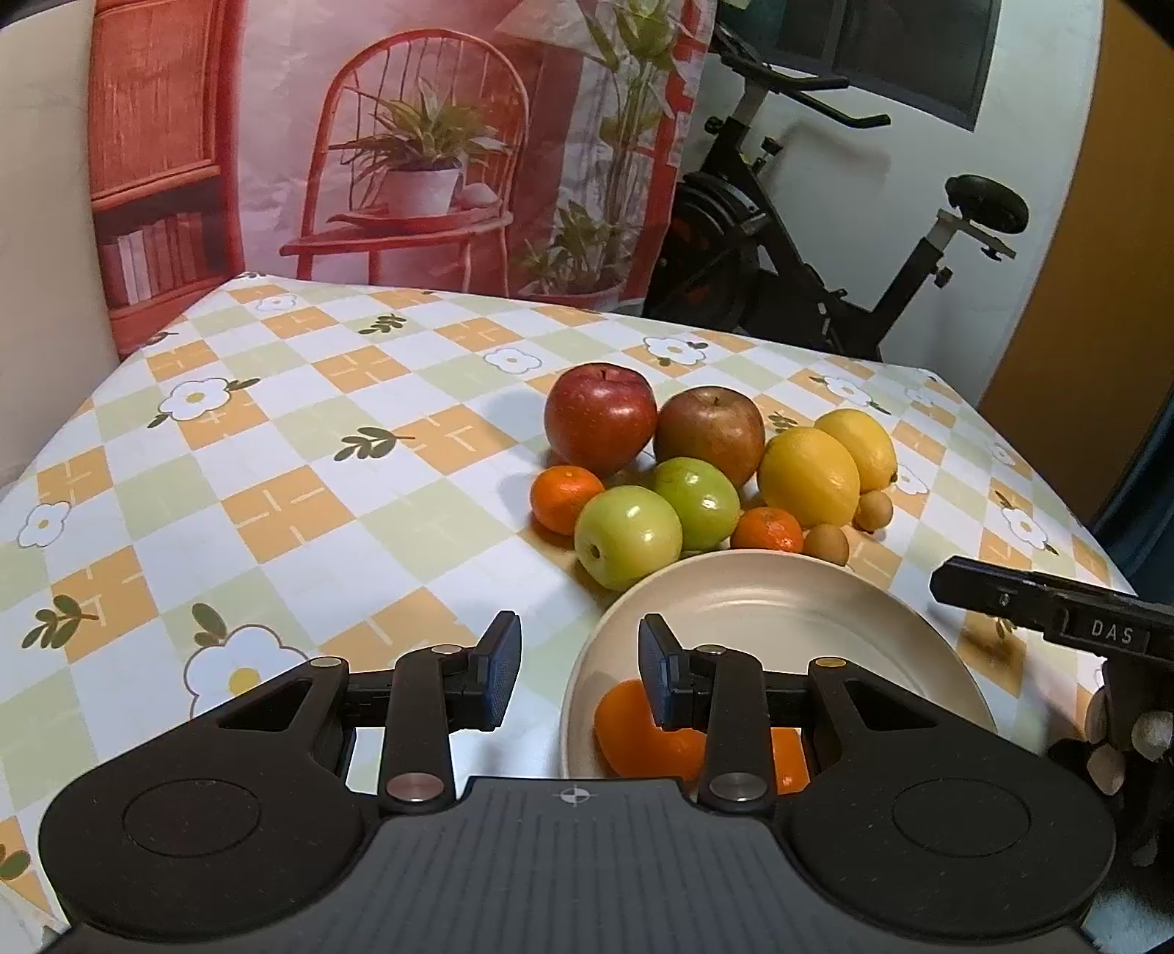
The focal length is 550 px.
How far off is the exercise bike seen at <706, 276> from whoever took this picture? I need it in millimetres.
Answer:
1360 mm.
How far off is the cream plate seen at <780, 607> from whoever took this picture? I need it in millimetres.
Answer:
248 mm.
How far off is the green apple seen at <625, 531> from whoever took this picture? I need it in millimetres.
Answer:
228 mm.
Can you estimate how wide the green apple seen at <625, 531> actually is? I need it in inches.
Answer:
1.8 in.
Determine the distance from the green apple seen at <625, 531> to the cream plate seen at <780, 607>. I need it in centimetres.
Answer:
8.9 cm.
